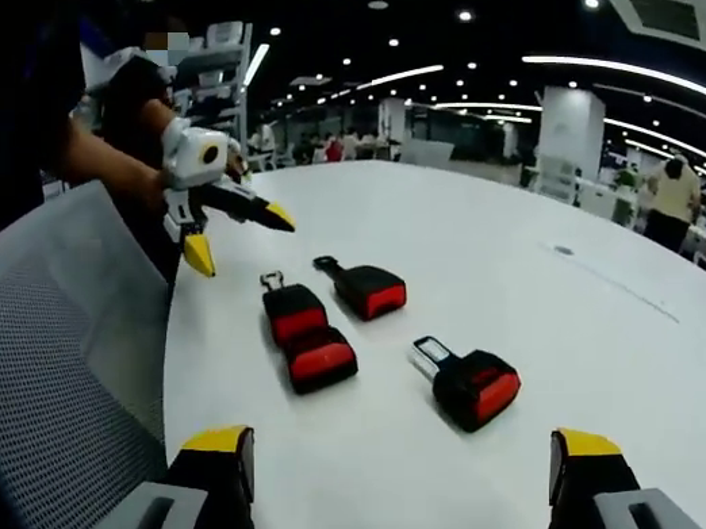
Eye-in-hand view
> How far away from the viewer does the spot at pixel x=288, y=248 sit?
18.0 in
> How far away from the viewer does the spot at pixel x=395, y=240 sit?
18.4 in
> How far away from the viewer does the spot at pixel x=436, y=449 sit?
5.9 in
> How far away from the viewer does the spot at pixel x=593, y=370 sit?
7.2 in
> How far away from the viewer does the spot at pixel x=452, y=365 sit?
7.4 in
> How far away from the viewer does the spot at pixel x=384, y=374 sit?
8.4 in
